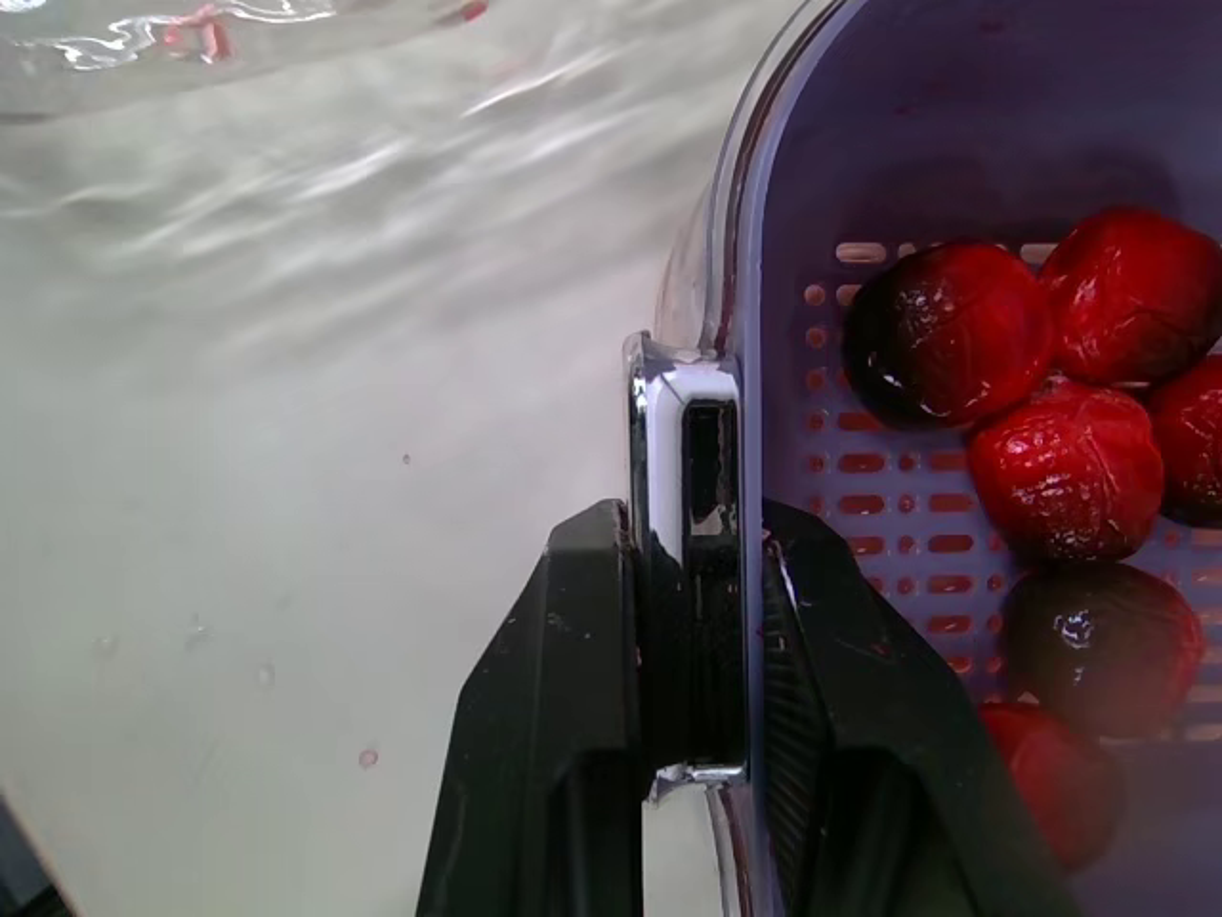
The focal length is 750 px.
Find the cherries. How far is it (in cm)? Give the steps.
Location: (1070, 459)
Opposite edges: (1065, 381), (1065, 558)
Size in pixels = 558 - 381 = 177 px
Physical size ≈ 3.1 cm
Depth = focal length * physical size / size in pixels = 750 * 3.1 / 177 = 13.1 cm
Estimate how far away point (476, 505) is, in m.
0.153
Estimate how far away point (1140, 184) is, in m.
0.132
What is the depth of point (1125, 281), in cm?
12.5
